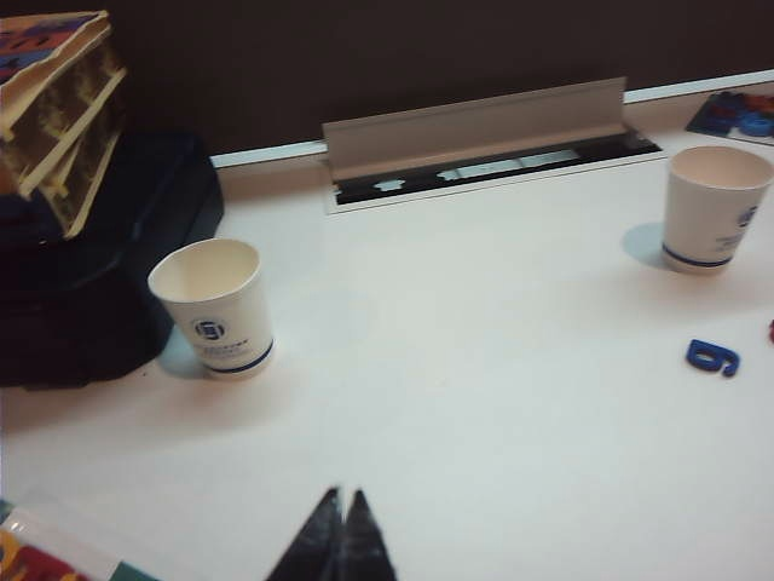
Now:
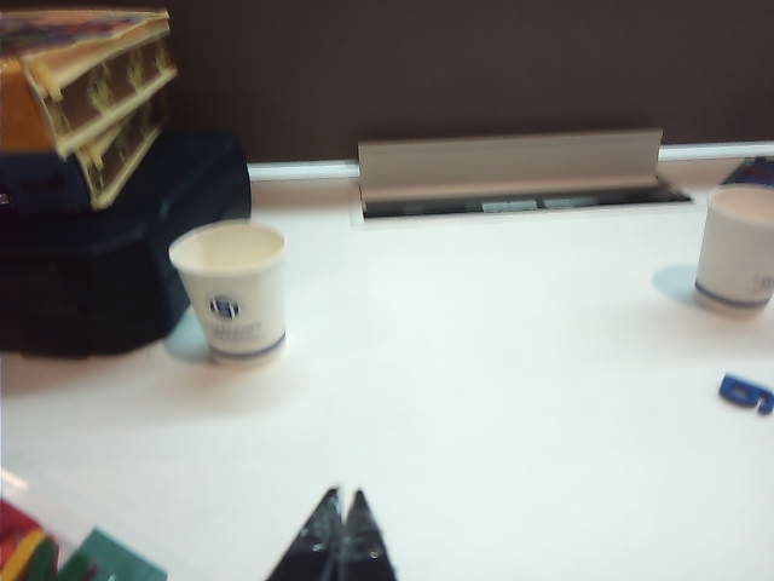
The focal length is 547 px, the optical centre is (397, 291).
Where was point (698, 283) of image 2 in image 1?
[665, 246]
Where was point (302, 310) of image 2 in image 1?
[287, 311]
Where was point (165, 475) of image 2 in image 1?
[176, 497]
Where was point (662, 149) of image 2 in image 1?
[626, 95]
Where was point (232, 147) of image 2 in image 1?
[195, 147]
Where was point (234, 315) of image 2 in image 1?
[220, 336]
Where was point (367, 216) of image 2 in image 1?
[340, 200]
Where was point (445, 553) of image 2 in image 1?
[442, 545]
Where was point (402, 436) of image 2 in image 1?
[394, 434]
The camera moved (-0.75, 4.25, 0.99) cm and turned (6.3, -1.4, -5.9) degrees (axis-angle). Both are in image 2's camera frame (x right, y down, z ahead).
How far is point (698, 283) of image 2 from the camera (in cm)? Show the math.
In image 1: (665, 246)
Lens distortion: small
Corrected for the turn = (665, 246) rotated by (-6.3, 1.4, 5.9) degrees = (682, 335)
Shift in y = 335 - 283 = 52 px
Pixels from centre = 335 - 291 = 44 px
Depth = (focal length * move down - pixels from centre * move ahead) / shift = (547 * 4.25 - 44 * 0.99) / 52 = (2324.75 - 43.56) / 52 = 2281.19 / 52 = 43.9 cm
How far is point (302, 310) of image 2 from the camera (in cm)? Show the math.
In image 1: (287, 311)
Lens distortion: small
Corrected for the turn = (287, 311) rotated by (-6.3, 1.4, 5.9) degrees = (295, 361)
Shift in y = 361 - 310 = 51 px
Pixels from centre = 361 - 291 = 70 px
Depth = (focal length * move down - pixels from centre * move ahead) / shift = (547 * 4.25 - 70 * 0.99) / 51 = (2324.75 - 69.3) / 51 = 2255.45 / 51 = 44.2 cm
